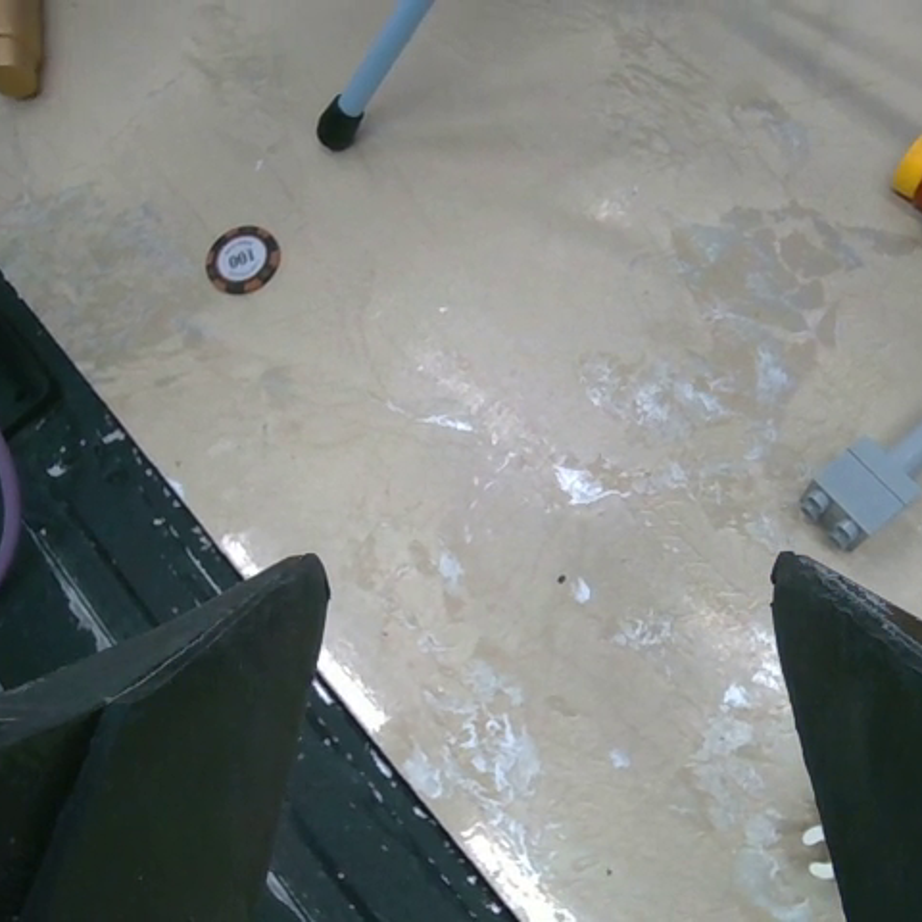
To give the gold-brown toy microphone more sideways clearance from the small round token @ (x=244, y=254), which way should the gold-brown toy microphone be slid in the image, right or left?
A) right
B) left
-> B
To bring the gold-brown toy microphone toward the small round token @ (x=244, y=254), should the gripper drag it rightward in the image?
A) yes
B) no
-> A
